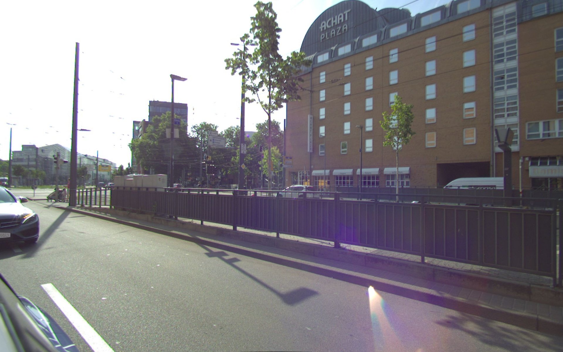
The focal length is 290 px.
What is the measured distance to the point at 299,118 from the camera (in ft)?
159

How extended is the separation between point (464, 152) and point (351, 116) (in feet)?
48.9

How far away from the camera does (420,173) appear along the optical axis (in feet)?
114

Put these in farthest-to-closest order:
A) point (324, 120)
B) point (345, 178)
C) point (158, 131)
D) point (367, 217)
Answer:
point (158, 131) → point (324, 120) → point (345, 178) → point (367, 217)

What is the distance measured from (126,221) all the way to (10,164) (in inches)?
3069

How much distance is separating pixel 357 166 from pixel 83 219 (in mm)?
34383

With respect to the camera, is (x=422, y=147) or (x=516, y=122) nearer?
(x=516, y=122)

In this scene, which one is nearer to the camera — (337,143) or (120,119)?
(120,119)

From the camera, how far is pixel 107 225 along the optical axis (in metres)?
10.2

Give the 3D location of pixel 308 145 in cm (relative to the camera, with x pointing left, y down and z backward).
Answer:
(-486, -452, -4538)

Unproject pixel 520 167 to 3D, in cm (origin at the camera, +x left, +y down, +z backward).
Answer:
(-2399, -67, -2883)

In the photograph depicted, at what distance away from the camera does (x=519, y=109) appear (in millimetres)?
28527

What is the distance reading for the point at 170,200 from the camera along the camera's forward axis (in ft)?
30.1

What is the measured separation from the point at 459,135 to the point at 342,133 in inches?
586

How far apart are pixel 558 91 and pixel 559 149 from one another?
16.8 ft

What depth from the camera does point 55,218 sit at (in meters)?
12.6

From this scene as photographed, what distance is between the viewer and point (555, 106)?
26697mm

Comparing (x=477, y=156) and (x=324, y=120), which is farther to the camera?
(x=324, y=120)

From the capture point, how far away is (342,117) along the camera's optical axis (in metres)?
42.5

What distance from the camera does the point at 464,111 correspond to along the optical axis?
3191cm

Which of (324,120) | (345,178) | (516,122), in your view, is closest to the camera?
(516,122)

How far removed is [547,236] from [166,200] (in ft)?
29.5

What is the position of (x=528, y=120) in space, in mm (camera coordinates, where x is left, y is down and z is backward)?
(-24081, -5081, -28012)
